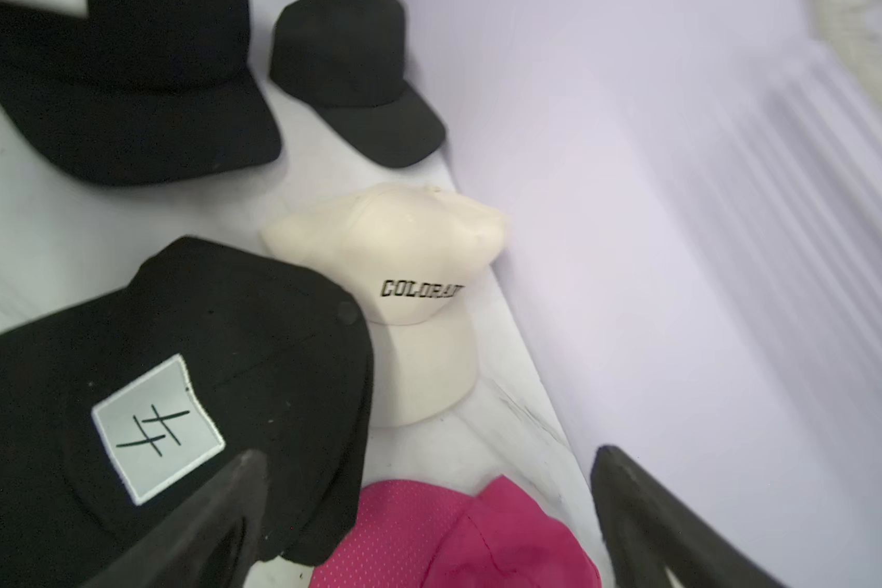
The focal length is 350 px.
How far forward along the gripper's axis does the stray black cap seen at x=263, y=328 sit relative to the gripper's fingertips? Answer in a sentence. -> To be level with the stray black cap seen at x=263, y=328, the gripper must still advance 10.4 cm.
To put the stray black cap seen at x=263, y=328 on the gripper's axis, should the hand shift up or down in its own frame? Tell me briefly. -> It's down.
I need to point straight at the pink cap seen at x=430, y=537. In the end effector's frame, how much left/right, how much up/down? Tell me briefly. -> Shift 0.2 cm to the right and 19.7 cm down.
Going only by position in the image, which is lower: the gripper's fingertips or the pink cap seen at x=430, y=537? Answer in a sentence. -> The pink cap seen at x=430, y=537 is lower in the image.
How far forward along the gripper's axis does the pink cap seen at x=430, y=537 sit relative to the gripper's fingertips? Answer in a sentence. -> To be level with the pink cap seen at x=430, y=537, the gripper must still advance 8.8 cm.
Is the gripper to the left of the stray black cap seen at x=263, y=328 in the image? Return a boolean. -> False
